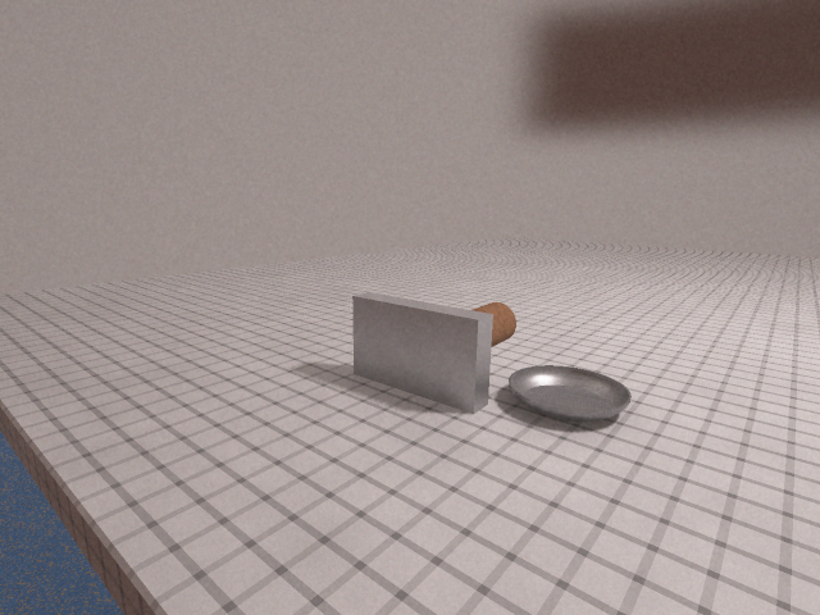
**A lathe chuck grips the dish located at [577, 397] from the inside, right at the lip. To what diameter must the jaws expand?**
8 centimetres

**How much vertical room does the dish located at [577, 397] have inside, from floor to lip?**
1 centimetre

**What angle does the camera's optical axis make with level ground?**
13 deg

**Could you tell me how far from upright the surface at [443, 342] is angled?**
0 deg

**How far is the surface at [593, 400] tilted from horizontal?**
1 deg

